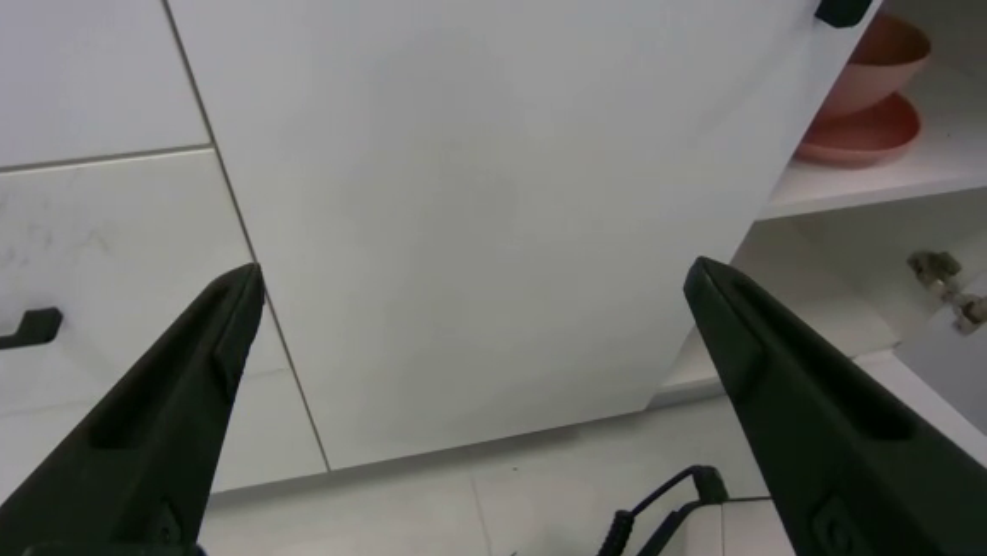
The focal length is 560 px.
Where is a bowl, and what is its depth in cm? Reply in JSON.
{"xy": [882, 79], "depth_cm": 47.0}
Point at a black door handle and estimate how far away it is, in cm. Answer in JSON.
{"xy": [38, 330], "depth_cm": 33.5}
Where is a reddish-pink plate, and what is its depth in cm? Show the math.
Pixel: (860, 139)
Opposite edges: (799, 158), (917, 118)
Size in pixels = √((917 − 799)² + (158 − 118)²) = 125 px
Real size ≈ 11.8 cm
Depth = focal length × real size ÷ size in pixels = 560 × 11.8 ÷ 125 = 52.9 cm
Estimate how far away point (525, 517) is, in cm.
69.4
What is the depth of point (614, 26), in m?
0.280
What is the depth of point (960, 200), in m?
0.595
